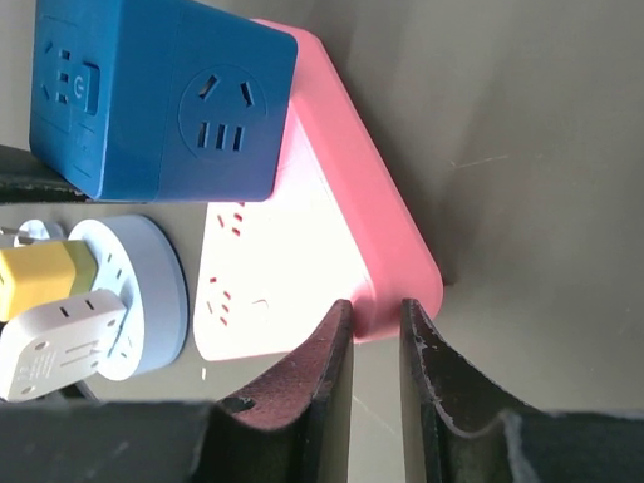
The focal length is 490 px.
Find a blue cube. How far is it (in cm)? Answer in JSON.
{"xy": [160, 92], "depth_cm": 14.0}
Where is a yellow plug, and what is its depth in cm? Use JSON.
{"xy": [32, 276], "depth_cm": 26.6}
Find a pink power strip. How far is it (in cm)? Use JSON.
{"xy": [333, 236], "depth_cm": 16.4}
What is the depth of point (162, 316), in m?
0.28
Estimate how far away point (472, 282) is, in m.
0.18
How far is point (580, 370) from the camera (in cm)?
15.9
